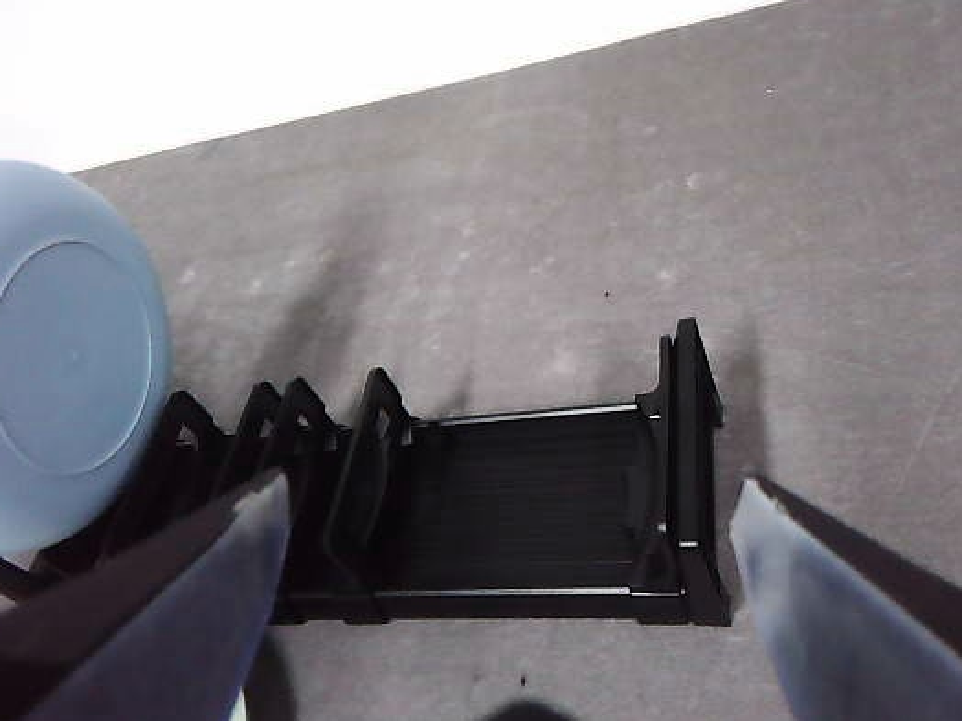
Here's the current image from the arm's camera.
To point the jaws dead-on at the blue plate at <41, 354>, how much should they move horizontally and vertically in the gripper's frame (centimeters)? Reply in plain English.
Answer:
To center the blue plate at <41, 354> on the tool axis, the gripper moves 21.3 centimeters left and 7.3 centimeters down.
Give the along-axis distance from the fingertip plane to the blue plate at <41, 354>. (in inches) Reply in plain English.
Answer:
In the pointing direction, the distance still to close between the jaws and the blue plate at <41, 354> is 9.1 inches.
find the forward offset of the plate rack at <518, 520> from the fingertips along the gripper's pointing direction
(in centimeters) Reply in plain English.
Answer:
Projected onto the approach axis, the distance from the fingertips to the plate rack at <518, 520> comes to 25.6 centimeters.
